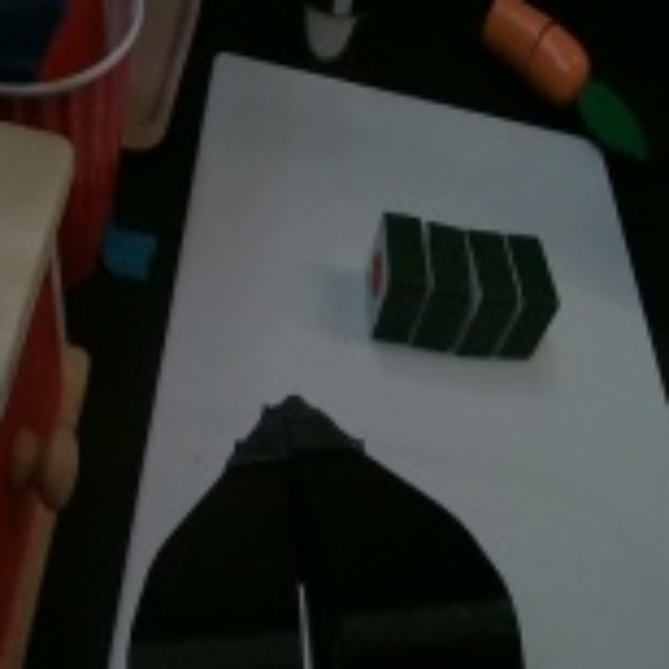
what is distance of the white board at (562, 510) to the camera
Answer in centimetres. Number only. 33.7
How far is the sushi roll at (462, 280) from me, looking through this camera, in centimetres? Number only. 34.2
Between the white board at (562, 510) and the sushi roll at (462, 280), what's the distance, in centimetres? Number only. 9.7
Camera distance of the spot at (197, 202), in centimetres? Number only. 38.0
closer one? the spot at (89, 501) / the spot at (575, 480) spot at (89, 501)
Find the distance between the spot at (293, 367) and the camera. Answer in centimetres. Number only. 34.2
